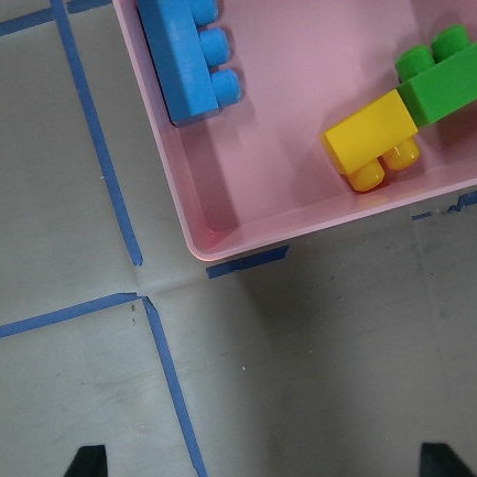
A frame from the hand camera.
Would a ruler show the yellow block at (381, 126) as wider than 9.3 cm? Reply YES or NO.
NO.
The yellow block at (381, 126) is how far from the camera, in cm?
39.4 cm.
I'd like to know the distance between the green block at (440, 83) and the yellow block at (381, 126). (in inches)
2.1 in.
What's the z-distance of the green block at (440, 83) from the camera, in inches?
15.3 in.
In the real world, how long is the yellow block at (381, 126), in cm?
6.7 cm.
